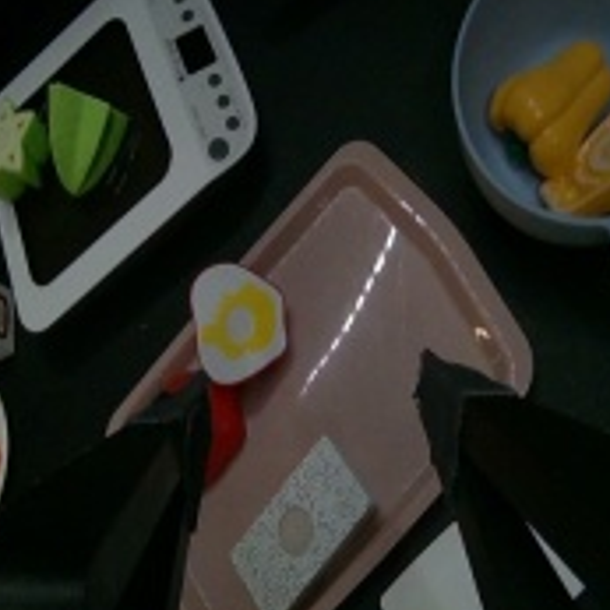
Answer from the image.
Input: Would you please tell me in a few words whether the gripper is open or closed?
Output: The gripper is open.
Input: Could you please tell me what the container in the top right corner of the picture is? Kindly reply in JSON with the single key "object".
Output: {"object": "bowl"}
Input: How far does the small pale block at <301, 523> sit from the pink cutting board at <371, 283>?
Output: 0.105 metres.
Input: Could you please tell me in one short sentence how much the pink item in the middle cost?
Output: I'm sorry, but I can't tell its price from the photo.
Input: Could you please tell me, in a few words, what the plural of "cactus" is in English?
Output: "Cacti" or "cactuses"
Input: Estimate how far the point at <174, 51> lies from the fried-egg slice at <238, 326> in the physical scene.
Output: 0.144 metres.
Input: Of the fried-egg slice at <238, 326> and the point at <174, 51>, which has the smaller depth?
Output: The fried-egg slice.
